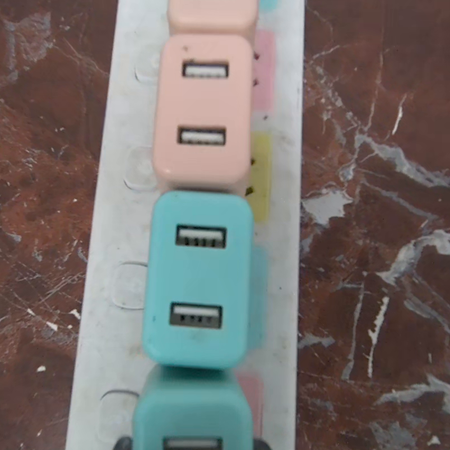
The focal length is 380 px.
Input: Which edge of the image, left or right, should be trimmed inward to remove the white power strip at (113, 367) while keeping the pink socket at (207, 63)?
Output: left
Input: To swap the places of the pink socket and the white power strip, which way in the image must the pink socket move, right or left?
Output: left
